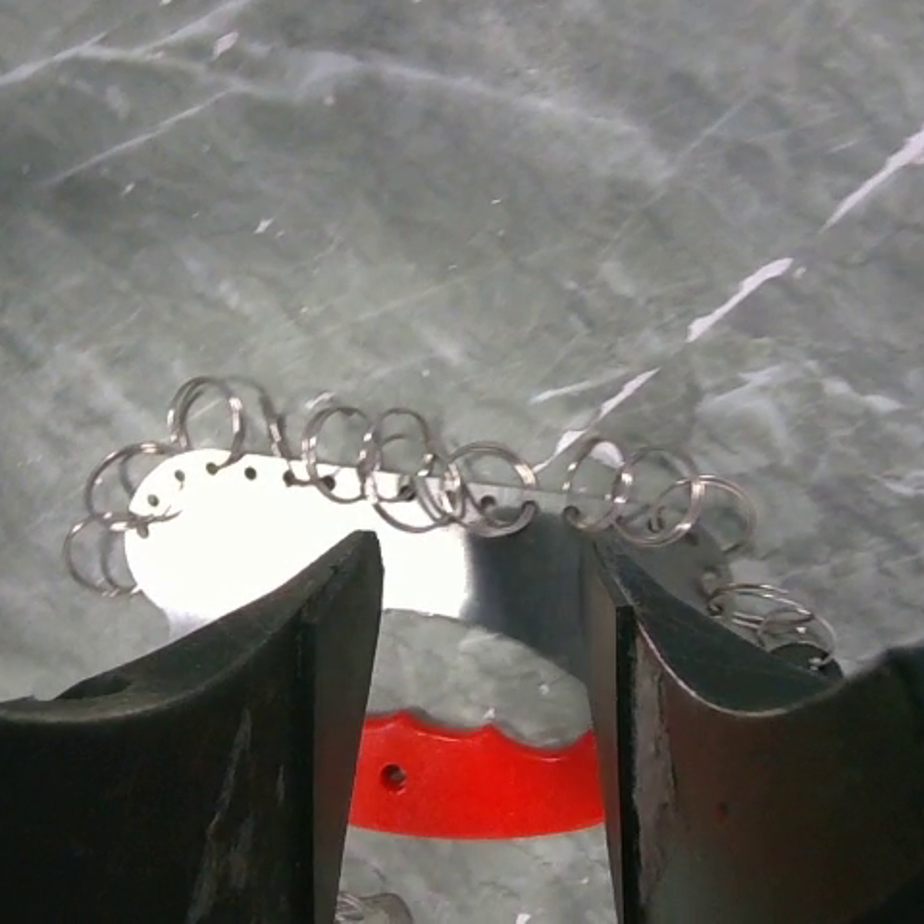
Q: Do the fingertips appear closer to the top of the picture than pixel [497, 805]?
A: Yes.
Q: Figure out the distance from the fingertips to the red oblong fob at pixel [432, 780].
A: Approximately 7.4 centimeters.
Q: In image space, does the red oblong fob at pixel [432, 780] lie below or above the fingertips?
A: Below.
